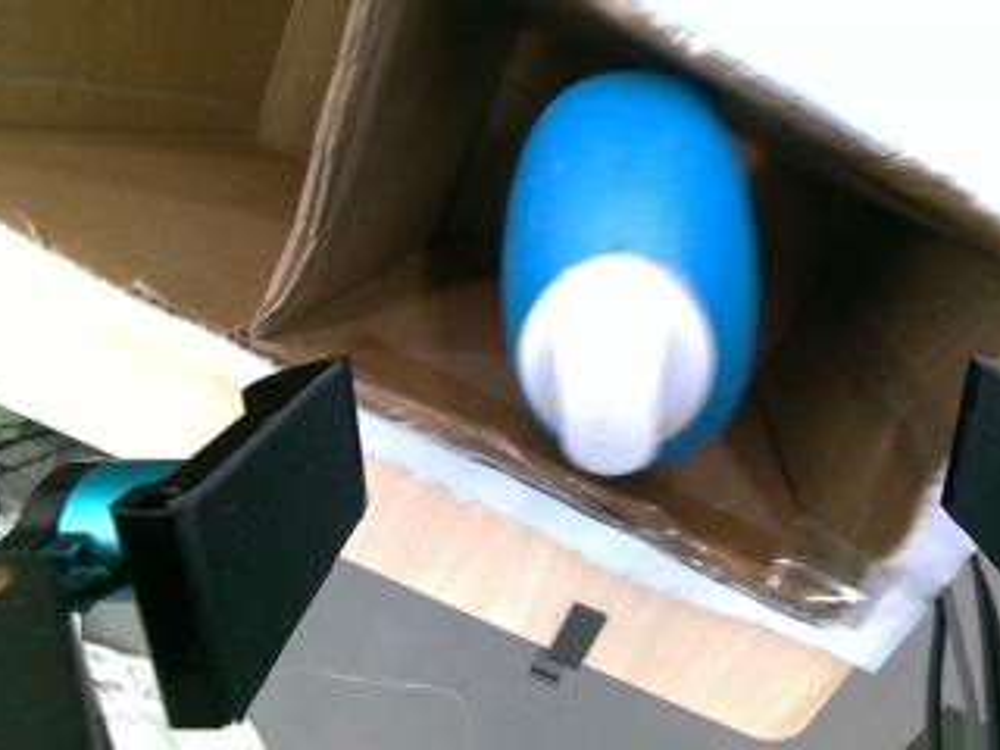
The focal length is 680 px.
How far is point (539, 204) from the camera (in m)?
0.133
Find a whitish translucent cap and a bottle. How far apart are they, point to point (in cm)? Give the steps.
Whitish translucent cap: pixel (620, 351), depth ~ 10.4 cm
Bottle: pixel (629, 242), depth ~ 12.2 cm
Gap in the image plane ~ 2.0 cm
Depth gap = 12.2 - 10.4 = 1.8 cm
Straight-line distance = sqrt(gap in the image plane**2 + depth gap**2) = sqrt(2.0**2 + 1.8**2) = 2.7 cm
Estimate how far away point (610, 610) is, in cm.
38.6
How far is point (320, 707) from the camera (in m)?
1.213
